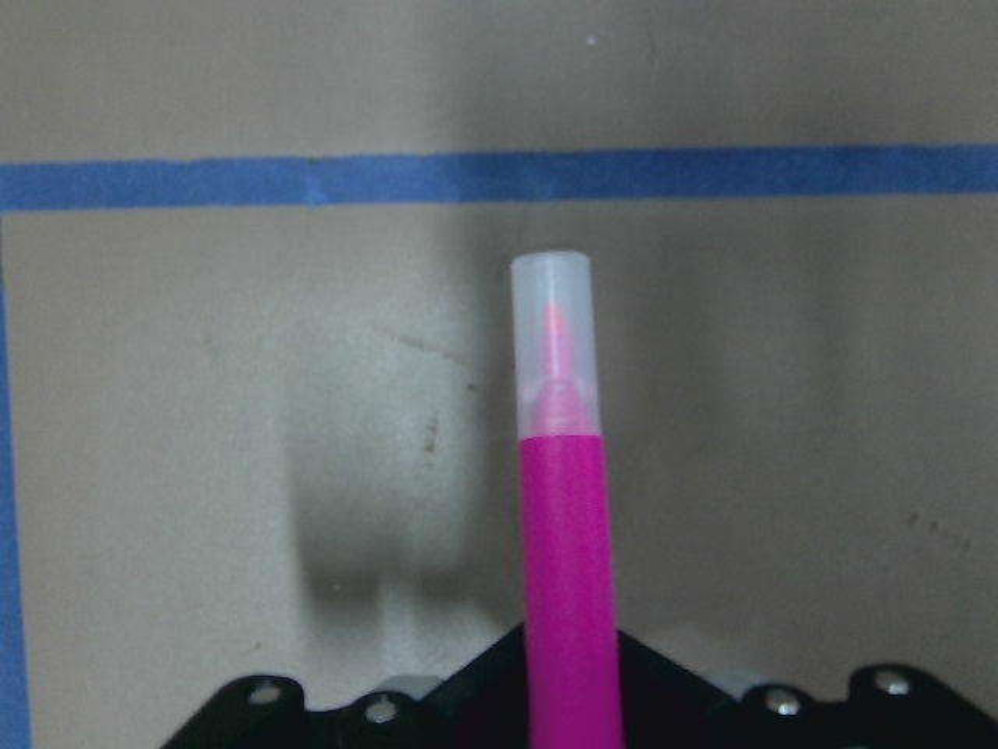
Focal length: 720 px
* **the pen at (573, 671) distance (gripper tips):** 5.0 centimeters
